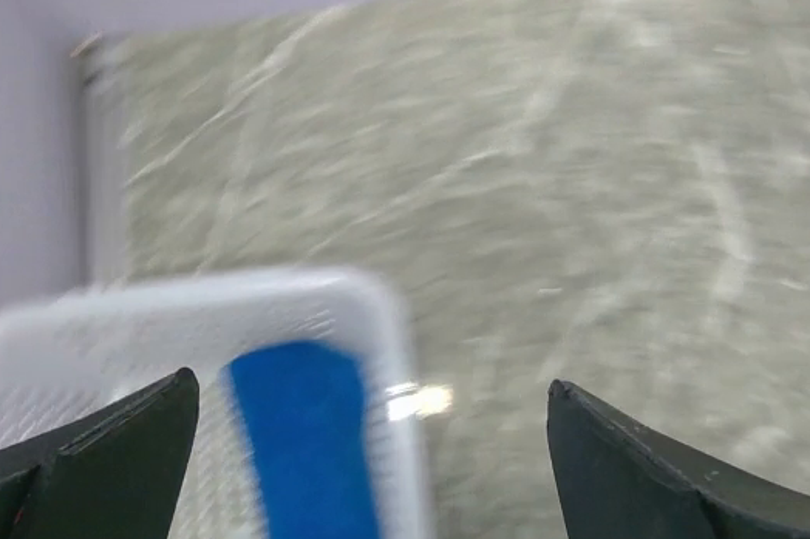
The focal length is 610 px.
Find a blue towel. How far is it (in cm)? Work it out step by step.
Position in the image: (299, 393)
Endpoints: (259, 479), (363, 456)
Apparent size = sqrt((363 - 259)^2 + (479 - 456)^2) = 107 px
True size: about 6.7 cm
Distance = focal length * true size / apparent size = 610 * 6.7 / 107 = 38.2 cm
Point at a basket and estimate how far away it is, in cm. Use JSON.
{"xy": [45, 362], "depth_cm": 38.8}
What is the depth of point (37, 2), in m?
0.481
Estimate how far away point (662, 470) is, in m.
0.090
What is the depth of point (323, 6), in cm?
51.7
